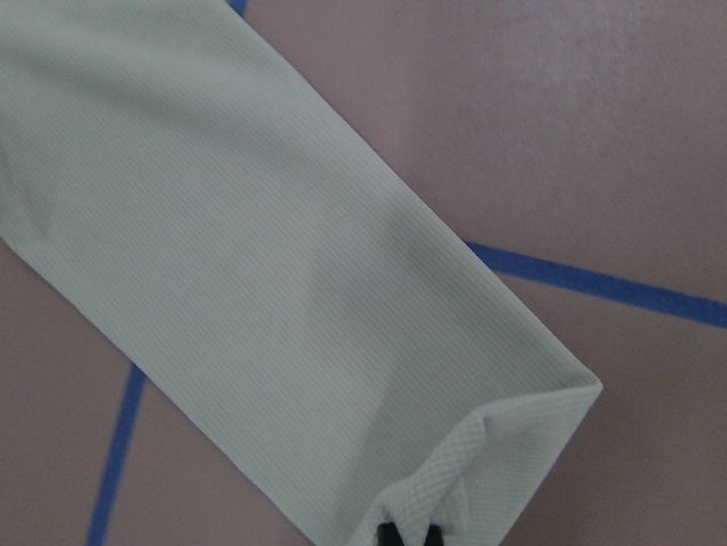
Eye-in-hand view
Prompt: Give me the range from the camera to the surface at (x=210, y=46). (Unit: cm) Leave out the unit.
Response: 26.2

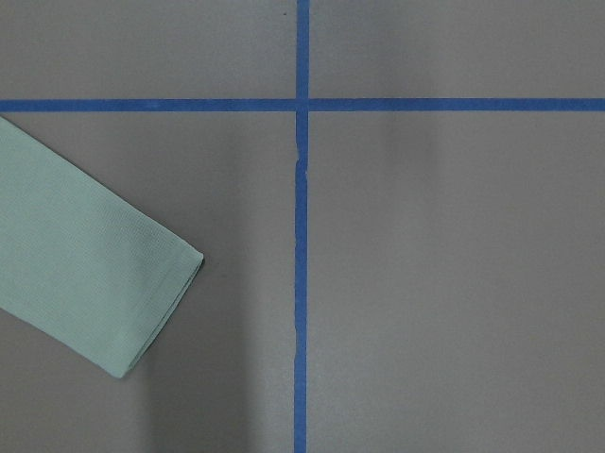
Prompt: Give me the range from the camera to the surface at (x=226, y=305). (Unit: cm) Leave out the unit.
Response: 36.1

